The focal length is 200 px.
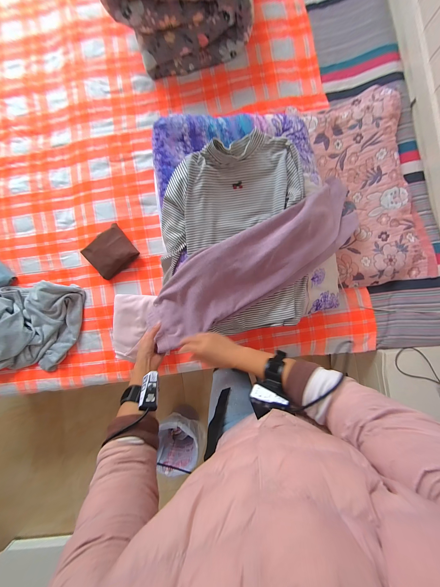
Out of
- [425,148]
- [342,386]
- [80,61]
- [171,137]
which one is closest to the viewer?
[342,386]

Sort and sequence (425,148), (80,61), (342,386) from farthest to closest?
(80,61)
(425,148)
(342,386)

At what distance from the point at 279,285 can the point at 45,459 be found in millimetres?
1939

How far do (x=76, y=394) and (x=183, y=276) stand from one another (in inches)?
52.12

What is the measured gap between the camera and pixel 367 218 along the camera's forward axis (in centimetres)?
73.0

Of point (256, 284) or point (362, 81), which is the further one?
point (362, 81)

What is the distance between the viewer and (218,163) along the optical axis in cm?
54.3

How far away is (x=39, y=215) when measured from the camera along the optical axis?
84.2cm

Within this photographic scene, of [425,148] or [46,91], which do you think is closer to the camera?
[425,148]

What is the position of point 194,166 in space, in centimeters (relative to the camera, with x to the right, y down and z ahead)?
(-6.7, -33.6, 53.6)

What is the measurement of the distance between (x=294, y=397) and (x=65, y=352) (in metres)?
0.89

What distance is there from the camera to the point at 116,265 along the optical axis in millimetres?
761

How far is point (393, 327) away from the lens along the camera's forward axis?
0.75 meters

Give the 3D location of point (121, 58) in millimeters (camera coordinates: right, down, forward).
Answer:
(-390, -929, 799)

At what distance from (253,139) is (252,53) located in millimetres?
544

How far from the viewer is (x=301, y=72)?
2.523ft

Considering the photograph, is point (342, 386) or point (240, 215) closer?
point (342, 386)

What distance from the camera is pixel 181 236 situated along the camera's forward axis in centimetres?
57.0

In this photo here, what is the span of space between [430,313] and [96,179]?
1349 mm

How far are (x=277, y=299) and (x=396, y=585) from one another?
0.52m

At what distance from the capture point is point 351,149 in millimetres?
723

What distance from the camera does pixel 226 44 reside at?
74.4cm

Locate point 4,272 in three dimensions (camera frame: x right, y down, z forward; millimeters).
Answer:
(-896, -89, 841)
